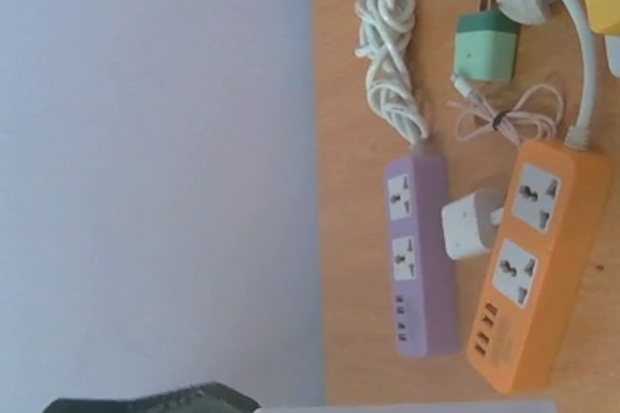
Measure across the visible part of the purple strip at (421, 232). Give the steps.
Actual size ≈ 15.7 cm
Opposite edges: (417, 154), (428, 357)
Size in pixels = √((428 - 417)² + (357 - 154)²) = 203 px
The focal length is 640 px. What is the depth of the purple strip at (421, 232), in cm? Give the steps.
Distance = focal length × actual size / size in pixels = 640 × 15.7 / 203 = 49.5 cm
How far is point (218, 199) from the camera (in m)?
0.735
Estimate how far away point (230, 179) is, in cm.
74.2
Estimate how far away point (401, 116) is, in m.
0.532
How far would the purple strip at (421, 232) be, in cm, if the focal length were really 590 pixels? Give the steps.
Distance = focal length × actual size / size in pixels = 590 × 15.7 / 203 = 45.6 cm
